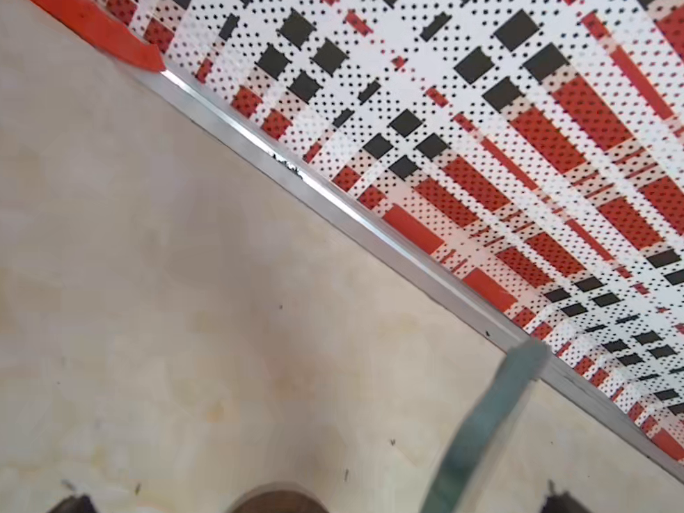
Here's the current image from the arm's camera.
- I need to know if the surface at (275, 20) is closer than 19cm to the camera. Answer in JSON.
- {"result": false}
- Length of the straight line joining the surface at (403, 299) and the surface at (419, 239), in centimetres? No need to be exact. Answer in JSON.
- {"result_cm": 10}
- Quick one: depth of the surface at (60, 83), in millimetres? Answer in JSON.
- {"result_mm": 274}
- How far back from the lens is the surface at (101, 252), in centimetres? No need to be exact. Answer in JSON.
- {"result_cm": 25}
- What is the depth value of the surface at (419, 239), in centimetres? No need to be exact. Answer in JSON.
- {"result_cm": 48}
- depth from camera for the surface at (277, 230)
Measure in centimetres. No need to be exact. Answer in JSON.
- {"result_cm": 34}
